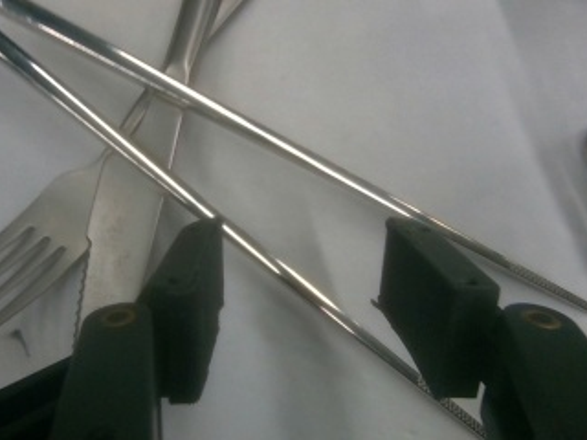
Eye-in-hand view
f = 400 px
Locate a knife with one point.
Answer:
column 121, row 220
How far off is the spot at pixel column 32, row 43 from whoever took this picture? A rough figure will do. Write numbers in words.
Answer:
thirteen centimetres
